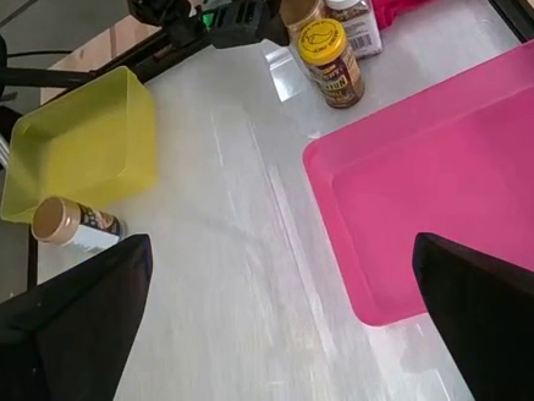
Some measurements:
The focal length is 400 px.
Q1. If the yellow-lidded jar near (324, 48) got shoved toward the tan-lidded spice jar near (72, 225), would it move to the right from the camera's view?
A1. No.

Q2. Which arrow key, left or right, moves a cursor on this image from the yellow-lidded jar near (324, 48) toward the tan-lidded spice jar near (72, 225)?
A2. Left.

